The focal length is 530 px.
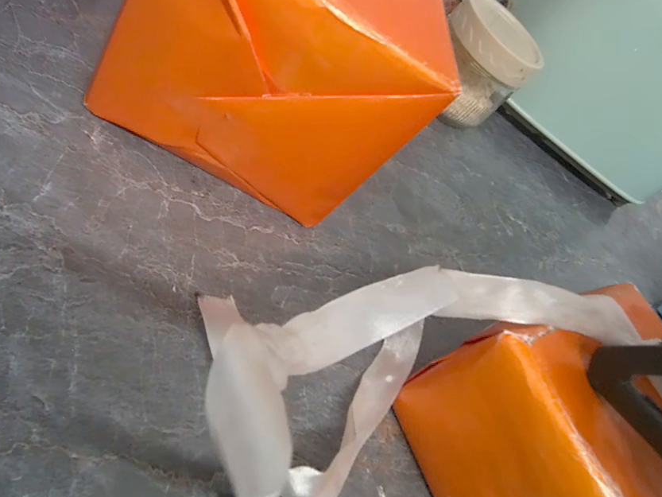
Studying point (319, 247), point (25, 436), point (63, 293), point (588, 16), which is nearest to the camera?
point (25, 436)

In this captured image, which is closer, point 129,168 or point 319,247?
point 129,168

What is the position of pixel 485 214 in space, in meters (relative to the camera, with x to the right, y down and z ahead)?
(0.113, -0.026, 0.432)

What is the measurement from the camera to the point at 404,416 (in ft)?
0.872

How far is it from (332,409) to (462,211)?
0.682ft

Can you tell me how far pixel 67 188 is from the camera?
8.50 inches

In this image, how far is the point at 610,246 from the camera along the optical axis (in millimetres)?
541

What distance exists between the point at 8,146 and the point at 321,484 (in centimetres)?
18.7

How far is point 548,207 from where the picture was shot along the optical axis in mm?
504

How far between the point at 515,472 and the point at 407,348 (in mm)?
74

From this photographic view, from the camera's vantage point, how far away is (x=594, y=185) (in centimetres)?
58.4

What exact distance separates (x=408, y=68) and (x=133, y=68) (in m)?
0.118

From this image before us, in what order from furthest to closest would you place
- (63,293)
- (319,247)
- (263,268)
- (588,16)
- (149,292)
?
(588,16)
(319,247)
(263,268)
(149,292)
(63,293)

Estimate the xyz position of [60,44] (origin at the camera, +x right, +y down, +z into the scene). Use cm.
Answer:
(-14.0, -9.9, 25.0)

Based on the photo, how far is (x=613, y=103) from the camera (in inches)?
20.05

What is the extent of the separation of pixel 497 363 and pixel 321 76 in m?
0.131

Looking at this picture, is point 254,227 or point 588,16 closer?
point 254,227

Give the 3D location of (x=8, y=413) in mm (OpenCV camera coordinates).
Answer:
(-108, 52, 166)

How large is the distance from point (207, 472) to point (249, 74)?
0.489 feet

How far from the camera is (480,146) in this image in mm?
488

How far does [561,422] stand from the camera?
22.3cm

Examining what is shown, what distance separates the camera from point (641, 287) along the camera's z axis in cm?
53.8

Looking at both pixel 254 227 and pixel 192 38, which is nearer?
pixel 192 38
